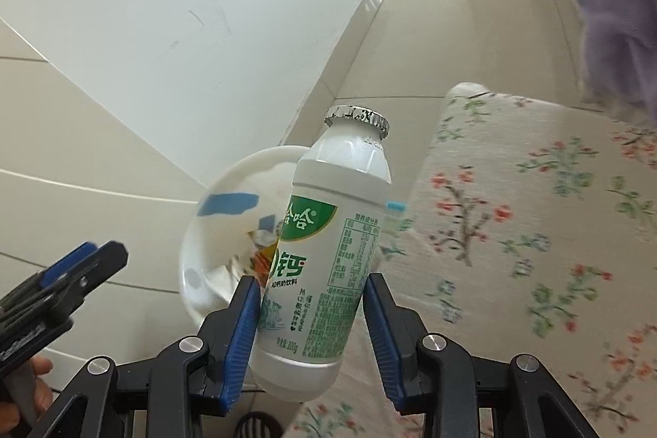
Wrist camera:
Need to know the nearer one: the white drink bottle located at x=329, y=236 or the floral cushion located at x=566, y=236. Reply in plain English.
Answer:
From the camera's viewpoint, the closer of the white drink bottle located at x=329, y=236 and the floral cushion located at x=566, y=236 is the white drink bottle.
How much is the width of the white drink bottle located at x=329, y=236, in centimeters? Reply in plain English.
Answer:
The white drink bottle located at x=329, y=236 has a width of 3.2 centimeters.
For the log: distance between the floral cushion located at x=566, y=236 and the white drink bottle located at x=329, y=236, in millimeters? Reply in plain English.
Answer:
Going straight from the floral cushion located at x=566, y=236 to the white drink bottle located at x=329, y=236 covers 140 millimeters.
